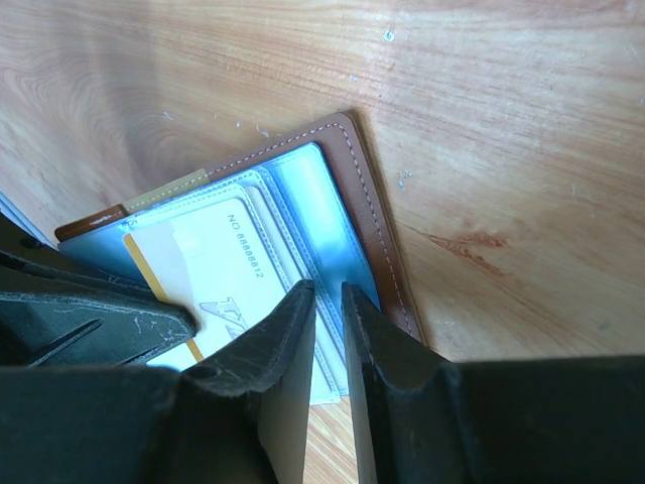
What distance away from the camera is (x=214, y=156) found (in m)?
0.187

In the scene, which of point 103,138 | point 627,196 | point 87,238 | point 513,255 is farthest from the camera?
point 103,138

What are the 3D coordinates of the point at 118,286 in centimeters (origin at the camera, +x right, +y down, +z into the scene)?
(-8.0, 1.8, 17.2)

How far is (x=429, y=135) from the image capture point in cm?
11.4

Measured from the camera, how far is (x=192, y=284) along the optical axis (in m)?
0.165

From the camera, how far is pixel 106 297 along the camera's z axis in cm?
16.8

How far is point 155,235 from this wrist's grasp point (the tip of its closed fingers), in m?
0.064

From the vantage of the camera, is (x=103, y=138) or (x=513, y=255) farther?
(x=103, y=138)

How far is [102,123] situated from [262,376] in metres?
0.237

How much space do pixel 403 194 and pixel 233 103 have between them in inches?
3.14

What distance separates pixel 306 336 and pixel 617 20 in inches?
3.84

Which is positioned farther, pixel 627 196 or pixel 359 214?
pixel 359 214

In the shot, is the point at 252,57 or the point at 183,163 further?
the point at 183,163

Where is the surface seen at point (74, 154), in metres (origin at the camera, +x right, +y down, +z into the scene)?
(-0.174, -0.061, 0.307)

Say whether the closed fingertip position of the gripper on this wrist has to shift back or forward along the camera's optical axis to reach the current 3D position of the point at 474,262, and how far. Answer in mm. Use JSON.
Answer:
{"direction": "back", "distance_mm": 30}

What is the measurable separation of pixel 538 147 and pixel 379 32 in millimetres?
51

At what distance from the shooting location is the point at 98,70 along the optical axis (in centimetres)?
23.3

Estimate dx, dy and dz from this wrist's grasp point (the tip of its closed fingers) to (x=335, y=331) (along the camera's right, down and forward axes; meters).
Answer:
(0.006, 0.015, 0.007)

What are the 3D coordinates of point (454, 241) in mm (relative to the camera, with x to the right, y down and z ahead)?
(37, 0, 121)

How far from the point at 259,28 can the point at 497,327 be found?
12.0cm

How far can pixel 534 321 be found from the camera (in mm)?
113

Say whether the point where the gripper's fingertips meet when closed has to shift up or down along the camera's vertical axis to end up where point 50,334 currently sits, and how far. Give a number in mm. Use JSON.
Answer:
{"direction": "down", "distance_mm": 20}

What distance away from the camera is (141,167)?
0.791 ft

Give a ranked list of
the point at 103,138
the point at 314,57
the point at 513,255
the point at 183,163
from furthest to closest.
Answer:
1. the point at 103,138
2. the point at 183,163
3. the point at 314,57
4. the point at 513,255

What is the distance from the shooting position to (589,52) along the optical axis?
0.084m

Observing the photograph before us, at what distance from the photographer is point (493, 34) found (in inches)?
3.72

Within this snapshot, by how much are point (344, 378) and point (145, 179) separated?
0.517 ft
